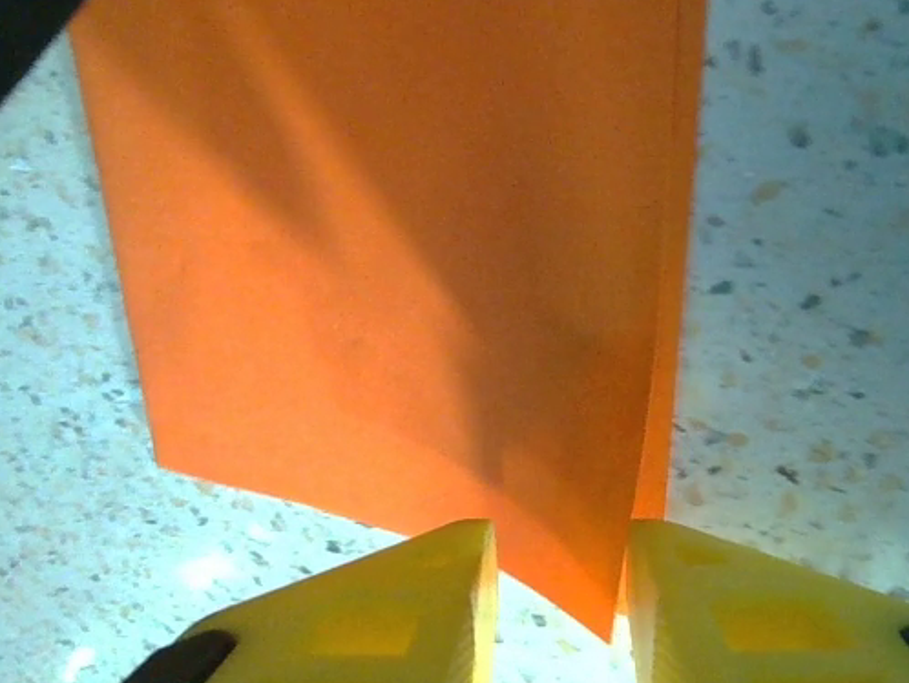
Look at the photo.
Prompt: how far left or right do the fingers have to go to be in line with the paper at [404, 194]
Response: About 2.1 cm to the left.

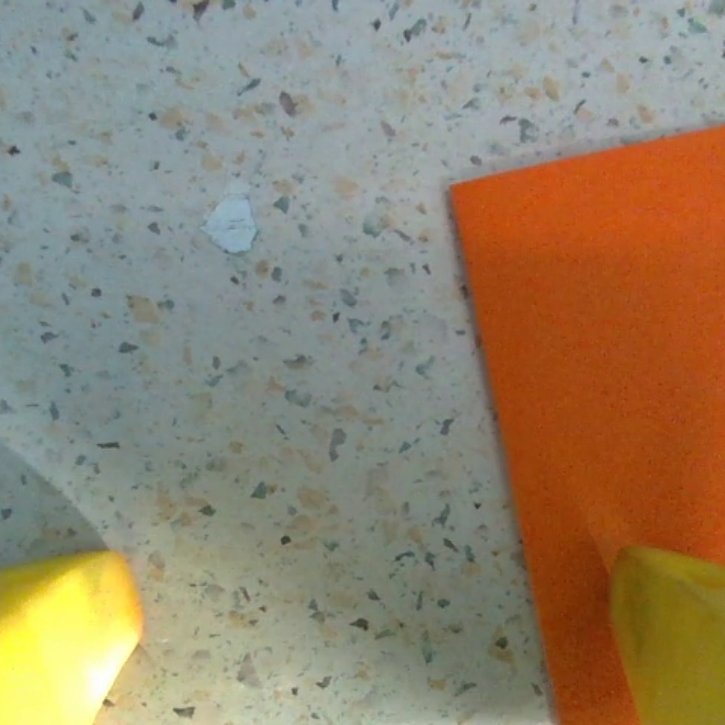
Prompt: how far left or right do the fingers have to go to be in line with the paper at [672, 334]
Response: About 4.9 cm to the right.

